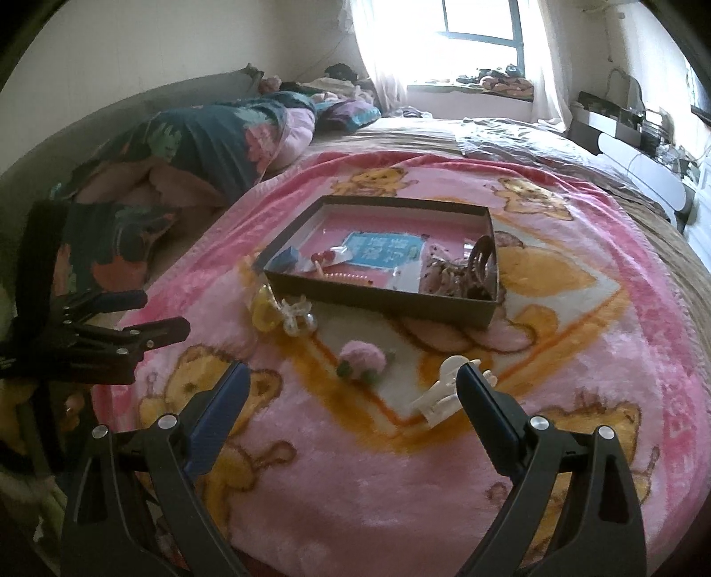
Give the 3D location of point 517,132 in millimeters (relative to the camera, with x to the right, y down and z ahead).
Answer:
(854, -823, 1044)

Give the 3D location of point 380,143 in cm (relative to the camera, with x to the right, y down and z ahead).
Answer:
(10.8, -58.2, 95.6)

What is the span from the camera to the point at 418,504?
0.487 feet

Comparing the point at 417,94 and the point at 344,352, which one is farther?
the point at 417,94

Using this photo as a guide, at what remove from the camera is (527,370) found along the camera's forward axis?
219 millimetres

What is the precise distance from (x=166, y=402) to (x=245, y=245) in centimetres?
32.2

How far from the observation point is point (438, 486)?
0.156 meters

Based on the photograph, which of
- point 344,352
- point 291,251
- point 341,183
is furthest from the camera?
point 341,183

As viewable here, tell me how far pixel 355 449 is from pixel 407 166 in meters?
0.667

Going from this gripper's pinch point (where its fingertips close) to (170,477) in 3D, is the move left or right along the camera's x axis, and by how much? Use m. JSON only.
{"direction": "left", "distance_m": 0.048}

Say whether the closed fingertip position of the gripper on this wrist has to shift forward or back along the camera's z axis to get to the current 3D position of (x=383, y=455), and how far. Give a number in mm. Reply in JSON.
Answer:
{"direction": "forward", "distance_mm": 54}

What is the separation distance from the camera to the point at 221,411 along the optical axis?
8.4 centimetres

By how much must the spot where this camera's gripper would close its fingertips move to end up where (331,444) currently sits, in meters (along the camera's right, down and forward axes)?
(-0.018, 0.086, 0.064)

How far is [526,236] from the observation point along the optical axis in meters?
0.381

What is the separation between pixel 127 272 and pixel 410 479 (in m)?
0.601

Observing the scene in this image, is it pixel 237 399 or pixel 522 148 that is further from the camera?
pixel 522 148

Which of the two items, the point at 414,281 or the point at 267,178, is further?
the point at 267,178

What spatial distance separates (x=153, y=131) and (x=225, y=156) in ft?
0.655

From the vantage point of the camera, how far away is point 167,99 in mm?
1015

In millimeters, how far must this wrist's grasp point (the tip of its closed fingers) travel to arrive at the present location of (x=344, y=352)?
107

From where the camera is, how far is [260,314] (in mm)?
299

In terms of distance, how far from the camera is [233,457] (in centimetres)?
18.8

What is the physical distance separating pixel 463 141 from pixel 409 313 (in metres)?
0.900

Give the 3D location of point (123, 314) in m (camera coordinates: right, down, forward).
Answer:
(-0.416, 0.042, 0.364)

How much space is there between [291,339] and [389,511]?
0.657 ft

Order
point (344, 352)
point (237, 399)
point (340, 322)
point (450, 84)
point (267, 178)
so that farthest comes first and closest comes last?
point (450, 84) > point (267, 178) > point (340, 322) > point (344, 352) > point (237, 399)

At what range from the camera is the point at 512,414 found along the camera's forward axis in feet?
0.239
